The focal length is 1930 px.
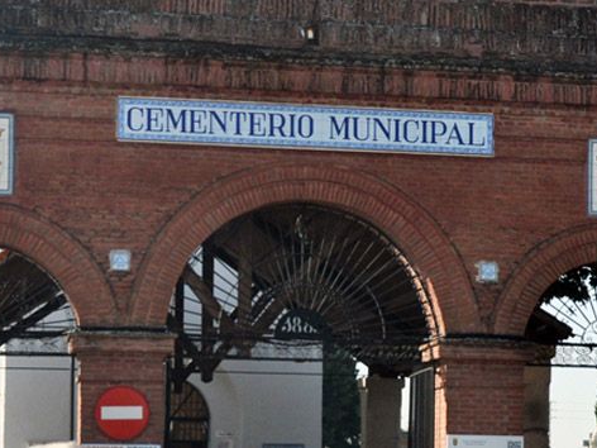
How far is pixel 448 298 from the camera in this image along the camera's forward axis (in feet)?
69.7

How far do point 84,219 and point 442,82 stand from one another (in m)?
4.19

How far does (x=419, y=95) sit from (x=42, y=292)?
6.41 metres

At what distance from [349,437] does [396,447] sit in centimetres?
2435

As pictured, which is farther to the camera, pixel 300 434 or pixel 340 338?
pixel 300 434

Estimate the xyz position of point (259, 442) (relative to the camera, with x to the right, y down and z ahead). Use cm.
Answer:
(-67, 376, 3335)

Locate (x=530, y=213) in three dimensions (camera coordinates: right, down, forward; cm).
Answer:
(258, -12, 2148)

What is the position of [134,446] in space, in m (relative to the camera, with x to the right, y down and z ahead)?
(-1.73, 2.35, 20.45)

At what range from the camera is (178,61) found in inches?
819

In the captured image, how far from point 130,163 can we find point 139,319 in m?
1.68

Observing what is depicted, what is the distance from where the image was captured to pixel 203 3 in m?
21.1

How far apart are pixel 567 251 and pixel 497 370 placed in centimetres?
156

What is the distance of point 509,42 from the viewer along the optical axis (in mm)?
21612

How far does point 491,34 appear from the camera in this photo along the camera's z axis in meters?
21.6

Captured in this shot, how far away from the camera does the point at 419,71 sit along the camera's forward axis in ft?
69.5

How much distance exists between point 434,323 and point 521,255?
4.03 feet

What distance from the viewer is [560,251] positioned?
21.5m

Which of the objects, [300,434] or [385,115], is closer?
[385,115]

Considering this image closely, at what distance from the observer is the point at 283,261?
21926 mm

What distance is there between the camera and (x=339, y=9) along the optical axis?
70.1 feet
